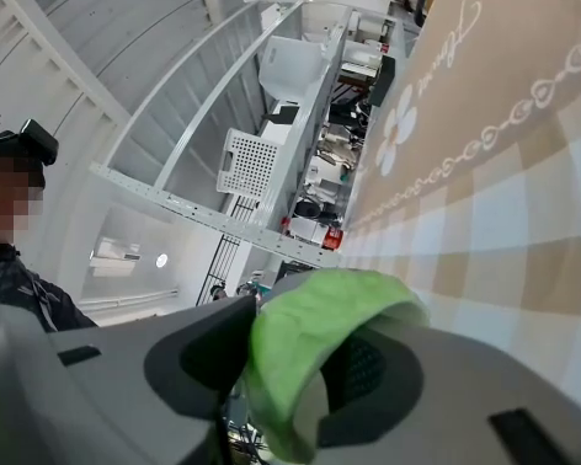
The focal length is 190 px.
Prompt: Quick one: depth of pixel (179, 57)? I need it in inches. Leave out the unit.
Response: 55.6

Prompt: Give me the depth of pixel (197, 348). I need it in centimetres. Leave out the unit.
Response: 6.0

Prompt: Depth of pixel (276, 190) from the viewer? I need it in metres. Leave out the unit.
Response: 0.569

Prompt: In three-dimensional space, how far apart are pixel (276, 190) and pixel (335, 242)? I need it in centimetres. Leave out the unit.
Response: 36.4

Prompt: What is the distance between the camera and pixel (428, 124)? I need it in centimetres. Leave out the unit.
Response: 17.2

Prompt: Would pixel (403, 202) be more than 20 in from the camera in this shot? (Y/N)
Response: N

